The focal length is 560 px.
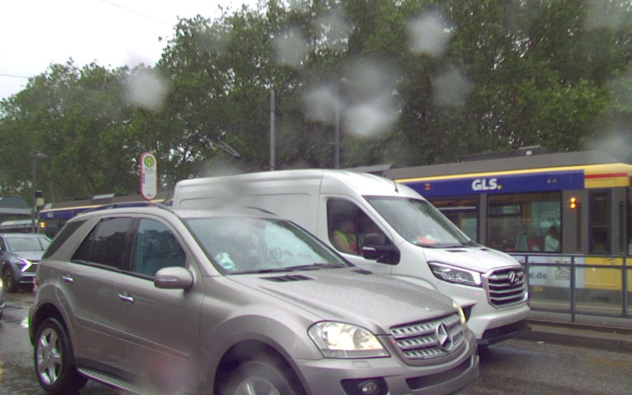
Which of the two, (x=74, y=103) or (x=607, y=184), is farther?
(x=74, y=103)

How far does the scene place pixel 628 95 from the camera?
30145 mm

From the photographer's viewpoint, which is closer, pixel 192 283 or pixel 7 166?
pixel 192 283

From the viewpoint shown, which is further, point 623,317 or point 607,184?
point 607,184

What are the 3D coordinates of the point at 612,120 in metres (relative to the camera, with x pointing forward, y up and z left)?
(30.88, 4.13, -16.44)

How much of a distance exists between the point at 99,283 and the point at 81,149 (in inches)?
2067

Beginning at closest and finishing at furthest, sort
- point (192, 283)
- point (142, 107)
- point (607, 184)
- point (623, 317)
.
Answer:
point (192, 283) < point (623, 317) < point (607, 184) < point (142, 107)

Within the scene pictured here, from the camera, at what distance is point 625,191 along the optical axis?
10.7 metres

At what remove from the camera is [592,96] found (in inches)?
1130

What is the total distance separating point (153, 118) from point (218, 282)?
4228 centimetres

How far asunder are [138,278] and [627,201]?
11682mm

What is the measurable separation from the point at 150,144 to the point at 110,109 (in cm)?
976

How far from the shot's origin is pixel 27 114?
2619 inches

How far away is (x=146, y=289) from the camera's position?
428 centimetres

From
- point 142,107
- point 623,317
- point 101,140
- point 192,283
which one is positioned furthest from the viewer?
point 101,140

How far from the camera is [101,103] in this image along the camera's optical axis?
5264cm

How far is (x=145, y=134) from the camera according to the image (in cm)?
4382

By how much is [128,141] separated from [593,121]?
38.7 meters

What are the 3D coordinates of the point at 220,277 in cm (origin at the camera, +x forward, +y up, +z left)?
(379, -53, 65)

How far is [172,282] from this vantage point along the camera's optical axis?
150 inches

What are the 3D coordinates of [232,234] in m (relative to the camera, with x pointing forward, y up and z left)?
(5.46, -0.36, 0.82)

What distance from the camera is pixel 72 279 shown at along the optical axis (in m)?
5.00

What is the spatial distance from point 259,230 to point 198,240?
2.55ft
